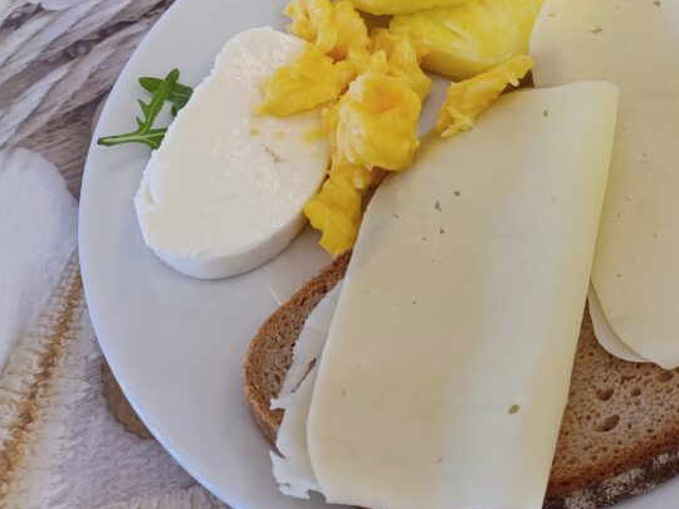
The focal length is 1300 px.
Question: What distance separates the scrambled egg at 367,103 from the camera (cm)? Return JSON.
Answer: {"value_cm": 34.0}

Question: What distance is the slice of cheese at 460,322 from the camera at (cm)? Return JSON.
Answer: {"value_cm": 31.3}

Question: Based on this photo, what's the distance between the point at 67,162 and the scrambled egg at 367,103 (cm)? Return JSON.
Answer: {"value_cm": 10.5}

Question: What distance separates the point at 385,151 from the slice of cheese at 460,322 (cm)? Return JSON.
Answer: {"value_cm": 5.1}

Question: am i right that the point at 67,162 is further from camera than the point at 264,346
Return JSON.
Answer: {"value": true}

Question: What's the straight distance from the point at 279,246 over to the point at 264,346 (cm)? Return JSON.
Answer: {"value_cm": 3.1}

